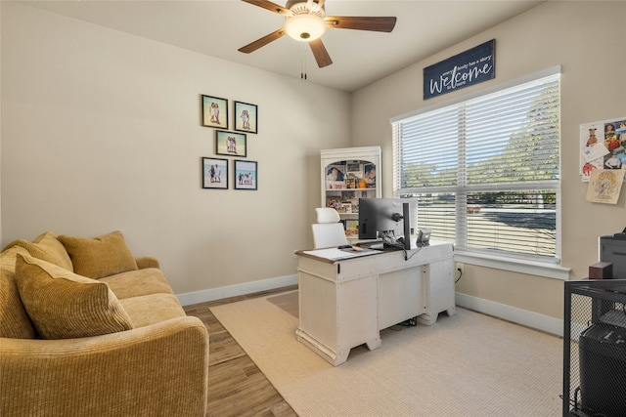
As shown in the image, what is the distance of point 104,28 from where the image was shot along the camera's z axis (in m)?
2.85

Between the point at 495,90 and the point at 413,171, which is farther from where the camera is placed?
the point at 413,171

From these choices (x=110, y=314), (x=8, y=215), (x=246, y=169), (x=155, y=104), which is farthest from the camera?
(x=246, y=169)

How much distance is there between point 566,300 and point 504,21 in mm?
2883

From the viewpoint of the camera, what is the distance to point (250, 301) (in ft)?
11.3

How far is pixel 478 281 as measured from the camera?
3.02 m

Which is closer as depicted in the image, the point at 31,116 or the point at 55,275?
the point at 55,275

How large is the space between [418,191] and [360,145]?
52.4 inches

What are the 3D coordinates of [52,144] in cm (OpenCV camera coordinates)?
(-248, -62, 264)

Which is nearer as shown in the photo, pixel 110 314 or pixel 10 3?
pixel 110 314

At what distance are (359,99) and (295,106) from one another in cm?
112

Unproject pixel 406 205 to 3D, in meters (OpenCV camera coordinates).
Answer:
(0.82, -0.03, 2.44)

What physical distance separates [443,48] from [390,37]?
2.41 ft

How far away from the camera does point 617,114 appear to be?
2158 mm

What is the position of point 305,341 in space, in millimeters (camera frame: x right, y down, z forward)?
(-62, 1122, 2340)

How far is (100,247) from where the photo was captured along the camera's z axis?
8.46ft

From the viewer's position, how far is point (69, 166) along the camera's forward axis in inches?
107

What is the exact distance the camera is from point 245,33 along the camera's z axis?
2.96m

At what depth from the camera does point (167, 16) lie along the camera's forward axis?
2674 mm

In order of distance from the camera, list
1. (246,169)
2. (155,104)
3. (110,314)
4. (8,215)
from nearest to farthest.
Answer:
(110,314), (8,215), (155,104), (246,169)

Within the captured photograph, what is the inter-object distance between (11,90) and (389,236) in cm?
367

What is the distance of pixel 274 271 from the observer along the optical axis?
13.1 feet

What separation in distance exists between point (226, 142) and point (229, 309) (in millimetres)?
2047
